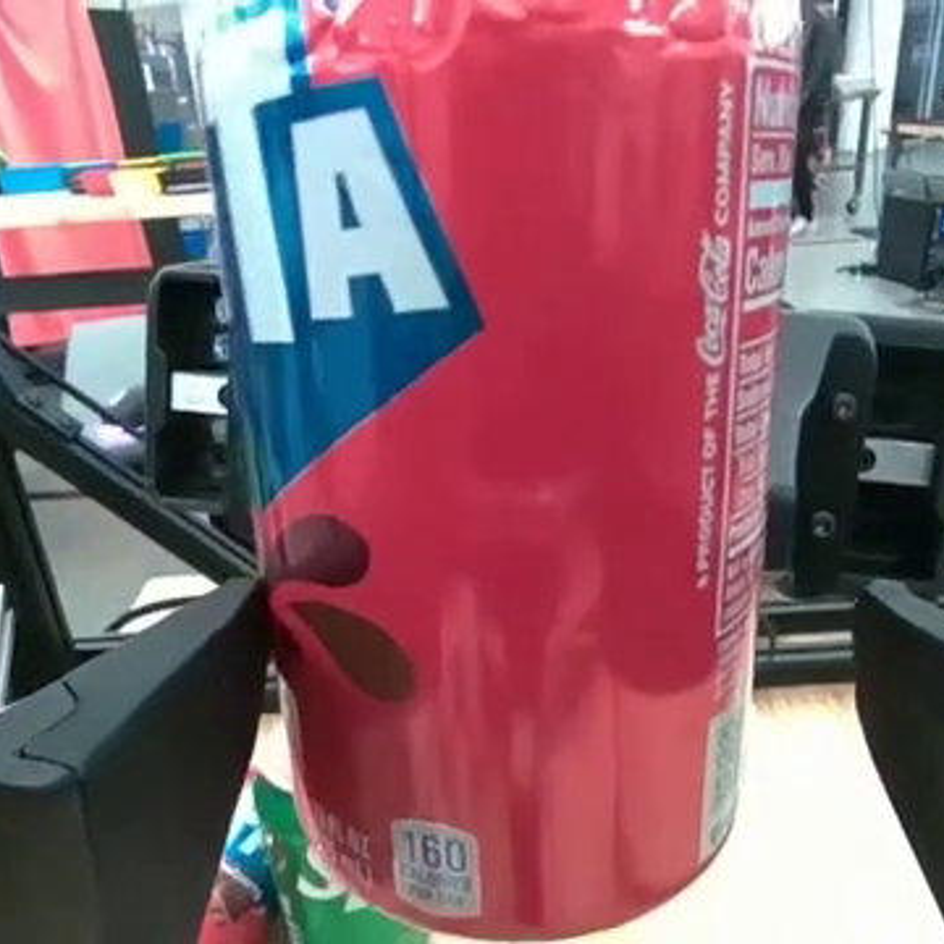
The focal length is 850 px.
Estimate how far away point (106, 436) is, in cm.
51.0
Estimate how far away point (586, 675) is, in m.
0.090
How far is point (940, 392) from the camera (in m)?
0.203
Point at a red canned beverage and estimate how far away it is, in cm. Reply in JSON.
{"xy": [504, 161], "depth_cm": 7.3}
